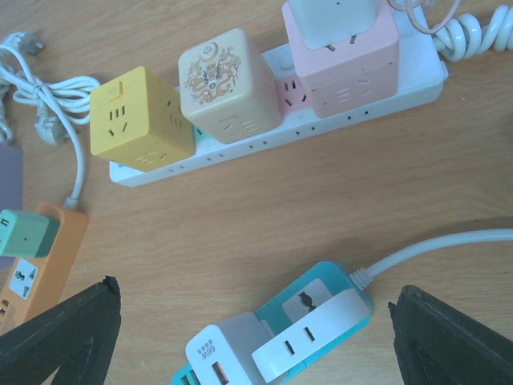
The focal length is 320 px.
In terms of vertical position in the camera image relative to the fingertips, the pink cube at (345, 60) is further up.
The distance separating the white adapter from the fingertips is 7.6 cm.
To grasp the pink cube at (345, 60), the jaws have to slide right.
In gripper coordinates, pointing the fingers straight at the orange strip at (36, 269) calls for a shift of 22.8 cm to the left and 14.2 cm down.
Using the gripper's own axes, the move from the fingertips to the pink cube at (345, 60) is 5.0 cm to the right, 6.1 cm up and 12.2 cm forward.
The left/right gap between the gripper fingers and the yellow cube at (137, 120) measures 8.7 cm to the left.
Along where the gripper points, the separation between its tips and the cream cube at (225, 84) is 14.4 cm.
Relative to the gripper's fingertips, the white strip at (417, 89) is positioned 11.2 cm to the right, 4.0 cm up and 15.7 cm forward.
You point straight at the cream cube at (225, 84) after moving 2.1 cm to the left and 4.4 cm up.
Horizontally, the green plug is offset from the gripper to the left.
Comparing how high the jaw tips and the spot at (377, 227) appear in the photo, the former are lower.
